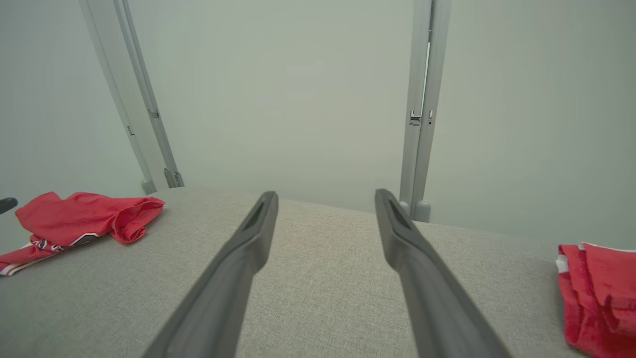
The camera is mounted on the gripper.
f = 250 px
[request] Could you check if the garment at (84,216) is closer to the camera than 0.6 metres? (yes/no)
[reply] Yes
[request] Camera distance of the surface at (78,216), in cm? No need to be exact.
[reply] 40 centimetres
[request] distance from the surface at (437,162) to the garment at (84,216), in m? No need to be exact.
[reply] 0.75 metres
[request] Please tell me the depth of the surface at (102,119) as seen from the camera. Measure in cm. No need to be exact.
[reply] 80 centimetres
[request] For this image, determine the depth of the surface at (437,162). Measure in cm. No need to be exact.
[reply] 64 centimetres
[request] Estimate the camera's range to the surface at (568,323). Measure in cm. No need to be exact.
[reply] 22 centimetres
